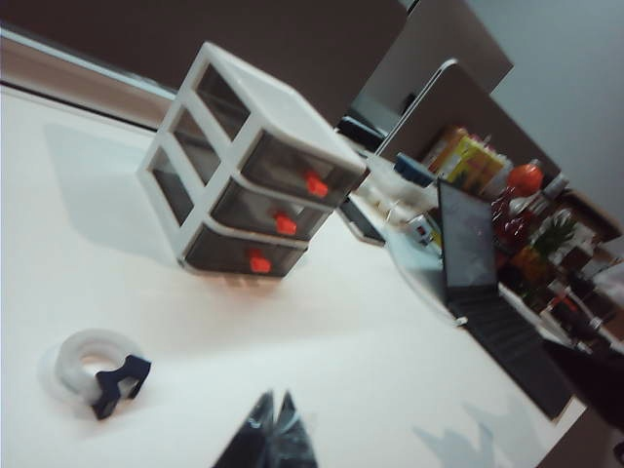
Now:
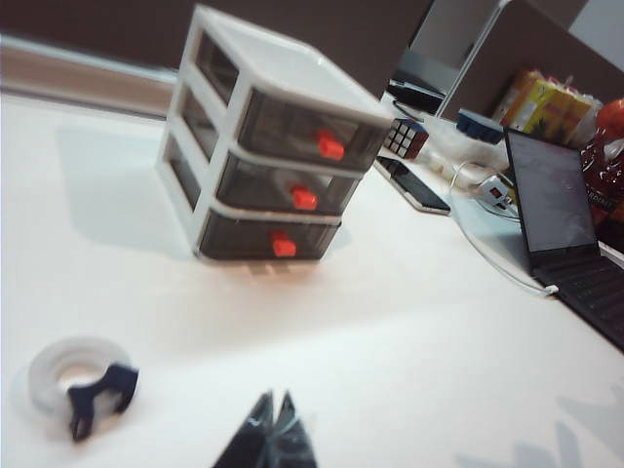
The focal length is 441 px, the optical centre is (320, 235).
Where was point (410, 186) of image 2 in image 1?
[354, 217]
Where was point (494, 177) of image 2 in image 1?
[421, 217]
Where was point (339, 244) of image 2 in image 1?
[299, 265]
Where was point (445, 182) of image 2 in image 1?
[380, 216]
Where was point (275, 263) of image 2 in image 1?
[246, 277]
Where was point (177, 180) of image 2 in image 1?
[163, 191]
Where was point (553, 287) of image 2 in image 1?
[463, 319]
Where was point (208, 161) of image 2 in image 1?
[202, 180]
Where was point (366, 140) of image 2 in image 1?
[339, 181]
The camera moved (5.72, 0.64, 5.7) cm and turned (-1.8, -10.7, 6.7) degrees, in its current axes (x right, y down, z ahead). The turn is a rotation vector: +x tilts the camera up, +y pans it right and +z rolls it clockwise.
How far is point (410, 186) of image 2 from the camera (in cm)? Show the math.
In image 1: (354, 217)
Lens distortion: small
Without the rotation = (354, 217) rotated by (1.8, 10.7, -6.7) degrees = (436, 193)
Shift in x = 436 - 410 = 26 px
Pixels from centre = 436 - 320 = 116 px
Depth = (focal length * move right - pixels from centre * move ahead) / shift = (441 * 5.72 - 116 * 5.7) / 26 = (2522.52 - 661.2) / 26 = 1861.32 / 26 = 71.6 cm
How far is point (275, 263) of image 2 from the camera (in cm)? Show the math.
In image 1: (246, 277)
Lens distortion: small
Without the rotation = (246, 277) rotated by (1.8, 10.7, -6.7) degrees = (333, 266)
Shift in x = 333 - 275 = 58 px
Pixels from centre = 333 - 320 = 13 px
Depth = (focal length * move right - pixels from centre * move ahead) / shift = (441 * 5.72 - 13 * 5.7) / 58 = (2522.52 - 74.1) / 58 = 2448.42 / 58 = 42.2 cm
